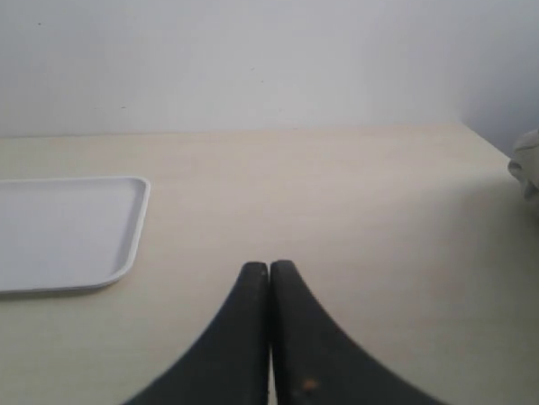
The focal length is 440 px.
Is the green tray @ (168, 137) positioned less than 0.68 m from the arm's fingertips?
not in view

